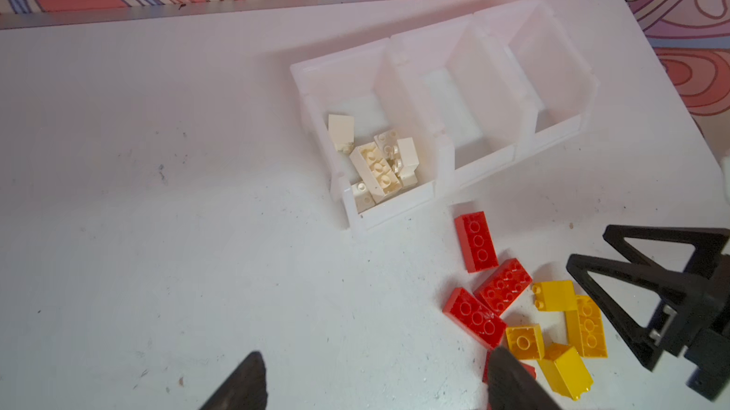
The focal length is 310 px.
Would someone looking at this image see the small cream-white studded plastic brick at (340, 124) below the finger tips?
No.
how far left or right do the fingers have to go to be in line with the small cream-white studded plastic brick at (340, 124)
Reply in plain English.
0.035 m to the left.
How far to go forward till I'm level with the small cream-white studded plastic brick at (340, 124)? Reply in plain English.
0.322 m more.
